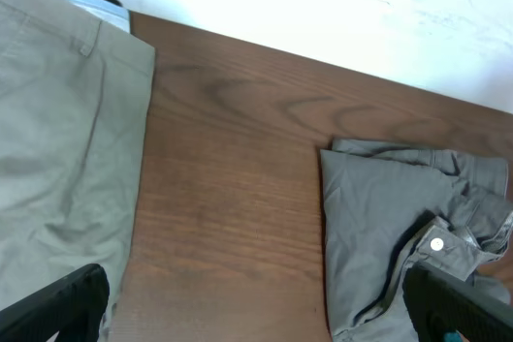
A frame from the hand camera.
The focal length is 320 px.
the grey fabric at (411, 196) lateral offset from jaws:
Right 22.8 centimetres
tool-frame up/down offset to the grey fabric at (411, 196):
Down 17.2 centimetres
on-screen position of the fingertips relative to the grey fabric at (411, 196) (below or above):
Below
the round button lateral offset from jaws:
Right 24.3 centimetres
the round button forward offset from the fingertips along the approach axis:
26.8 centimetres
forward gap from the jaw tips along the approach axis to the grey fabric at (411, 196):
33.3 centimetres
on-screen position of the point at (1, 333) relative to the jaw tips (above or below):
Below
